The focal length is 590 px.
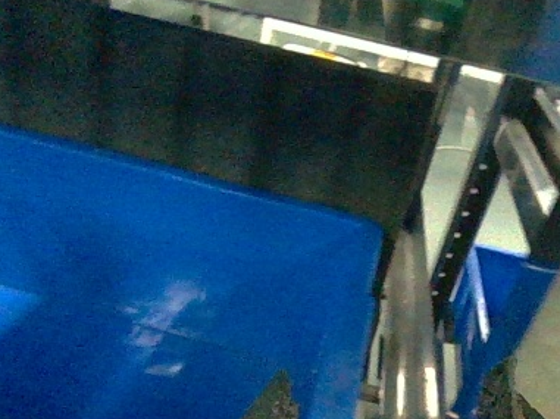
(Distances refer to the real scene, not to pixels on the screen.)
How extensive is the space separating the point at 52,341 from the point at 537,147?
632 mm

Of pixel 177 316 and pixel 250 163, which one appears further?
pixel 177 316

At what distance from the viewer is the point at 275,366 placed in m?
0.533

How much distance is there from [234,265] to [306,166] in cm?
10.6

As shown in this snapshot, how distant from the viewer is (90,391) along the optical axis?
48.9cm

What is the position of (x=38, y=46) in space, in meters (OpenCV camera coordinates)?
(-0.185, -0.126, 0.486)

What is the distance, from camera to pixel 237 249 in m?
0.494

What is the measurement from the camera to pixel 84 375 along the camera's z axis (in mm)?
504

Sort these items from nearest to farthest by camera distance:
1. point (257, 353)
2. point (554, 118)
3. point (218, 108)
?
point (218, 108), point (257, 353), point (554, 118)

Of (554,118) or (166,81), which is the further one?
(554,118)

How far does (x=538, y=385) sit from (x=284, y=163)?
27.9cm

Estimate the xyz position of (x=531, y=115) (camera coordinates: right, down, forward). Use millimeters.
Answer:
(358, -135, 823)

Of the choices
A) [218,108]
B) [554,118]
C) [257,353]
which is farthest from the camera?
[554,118]

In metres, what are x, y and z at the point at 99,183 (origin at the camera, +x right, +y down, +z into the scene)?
(-0.147, -0.021, 0.502)

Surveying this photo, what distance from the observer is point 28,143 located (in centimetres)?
50.3

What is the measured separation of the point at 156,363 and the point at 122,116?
0.695ft

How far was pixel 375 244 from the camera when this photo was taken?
0.442 metres

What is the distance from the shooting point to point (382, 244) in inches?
18.38

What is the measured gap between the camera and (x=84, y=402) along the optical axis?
0.480 meters

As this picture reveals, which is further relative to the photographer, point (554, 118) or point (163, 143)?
point (554, 118)

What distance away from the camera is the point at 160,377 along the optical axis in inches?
20.02

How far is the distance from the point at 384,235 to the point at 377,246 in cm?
3.5

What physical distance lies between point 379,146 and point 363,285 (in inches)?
4.59
